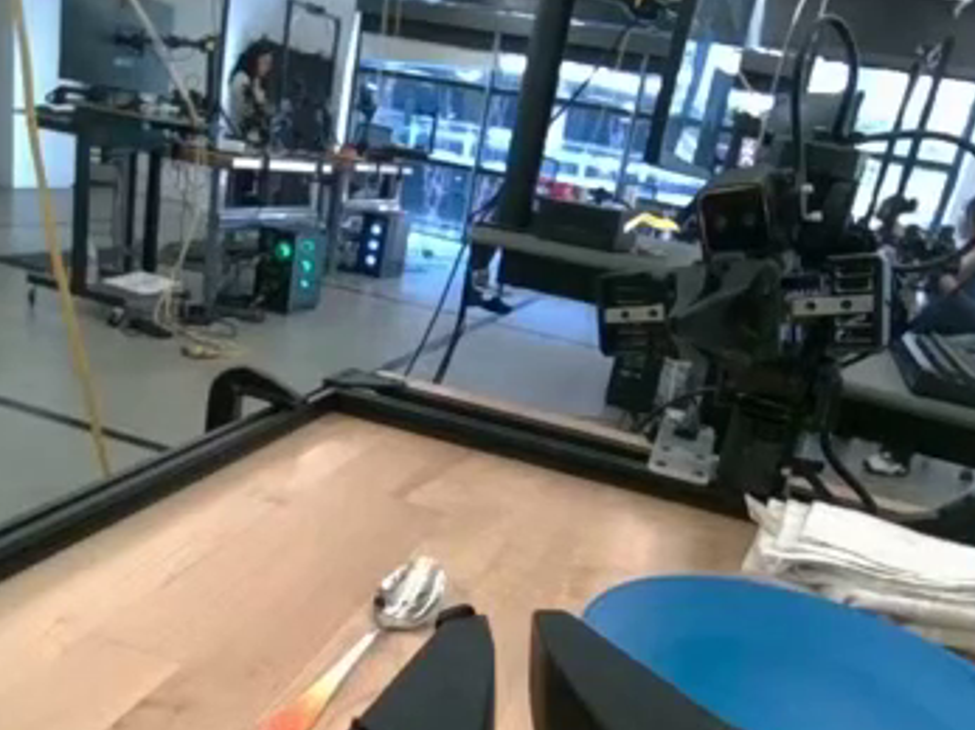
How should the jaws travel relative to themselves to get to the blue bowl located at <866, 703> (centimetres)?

21.4 cm to the right / 20.5 cm down / 31.3 cm forward

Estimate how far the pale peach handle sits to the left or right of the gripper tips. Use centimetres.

7.1 cm to the left

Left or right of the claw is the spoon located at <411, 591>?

left

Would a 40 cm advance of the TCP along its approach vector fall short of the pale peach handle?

no

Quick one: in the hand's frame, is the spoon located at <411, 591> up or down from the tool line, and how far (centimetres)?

15.9 cm down

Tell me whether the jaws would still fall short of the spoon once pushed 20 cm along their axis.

yes

